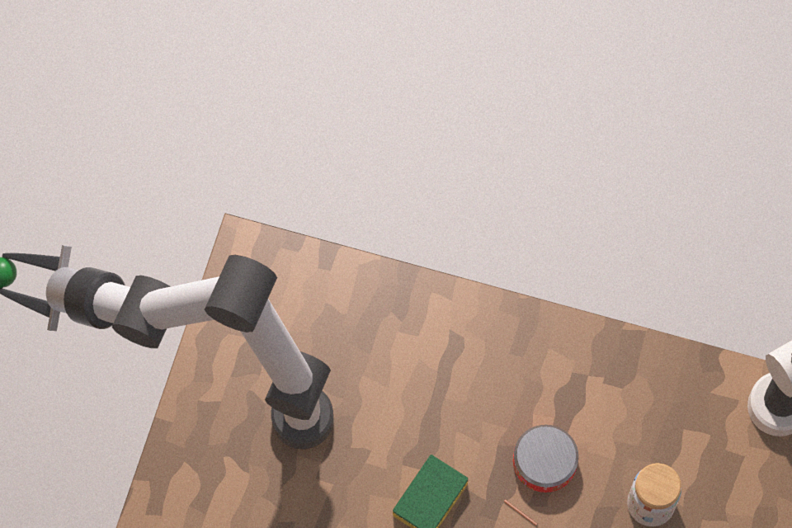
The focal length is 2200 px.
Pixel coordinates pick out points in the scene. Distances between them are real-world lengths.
Question: How far from pixel (x=261, y=286) is pixel (x=25, y=299)? Roughly is fine.
Answer: 0.4 m

Question: Along the viewing direction, how far away is the sponge at (x=430, y=495)? Roughly is fine.
Answer: 2.9 m

Question: Need depth of the can at (x=545, y=458) from the camera. Roughly is fine.
Answer: 2.9 m

Question: The jar at (x=654, y=495) is how far from the camera? Roughly is fine.
Answer: 2.8 m

Question: Okay, pixel (x=173, y=337) versus pixel (x=261, y=286): which one's closer to the camera?
Answer: Pixel (x=261, y=286)

Question: depth from camera for pixel (x=553, y=479)
Roughly is fine.
Answer: 2.9 m

